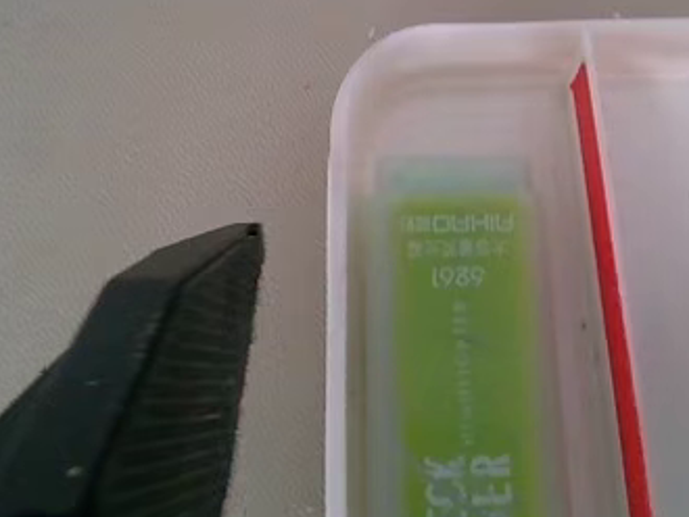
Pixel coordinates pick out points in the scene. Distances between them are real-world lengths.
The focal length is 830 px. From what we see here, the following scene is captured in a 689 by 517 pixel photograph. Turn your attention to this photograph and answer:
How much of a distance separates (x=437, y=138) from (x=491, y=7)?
3.1 cm

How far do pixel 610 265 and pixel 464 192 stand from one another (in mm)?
26

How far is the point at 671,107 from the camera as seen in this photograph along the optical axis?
0.447 ft

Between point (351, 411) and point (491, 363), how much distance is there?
2.2 cm

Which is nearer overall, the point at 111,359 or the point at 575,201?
the point at 111,359

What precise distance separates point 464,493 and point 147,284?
0.060m

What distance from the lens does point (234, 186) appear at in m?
0.145

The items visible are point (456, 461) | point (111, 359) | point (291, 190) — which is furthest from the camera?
point (291, 190)

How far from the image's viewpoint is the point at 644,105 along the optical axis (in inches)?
5.40

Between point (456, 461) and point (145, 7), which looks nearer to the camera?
point (456, 461)

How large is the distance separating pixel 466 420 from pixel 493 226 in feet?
0.100

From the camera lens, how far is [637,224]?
0.434 feet

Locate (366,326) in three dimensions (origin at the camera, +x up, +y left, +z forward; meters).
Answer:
(-0.010, -0.004, 0.130)

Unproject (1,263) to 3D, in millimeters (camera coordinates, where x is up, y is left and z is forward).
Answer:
(0, 58, 147)

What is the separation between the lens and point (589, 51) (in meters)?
0.136

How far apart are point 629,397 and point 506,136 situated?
0.155 feet

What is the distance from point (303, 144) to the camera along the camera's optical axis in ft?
0.479

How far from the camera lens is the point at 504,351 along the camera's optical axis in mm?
124

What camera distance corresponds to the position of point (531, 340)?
0.408 ft

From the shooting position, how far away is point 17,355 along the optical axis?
0.141m

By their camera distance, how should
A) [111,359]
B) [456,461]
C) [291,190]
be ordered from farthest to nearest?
[291,190] > [456,461] > [111,359]

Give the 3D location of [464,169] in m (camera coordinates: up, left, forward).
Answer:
(0.015, -0.020, 0.135)

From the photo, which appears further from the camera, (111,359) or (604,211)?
(604,211)
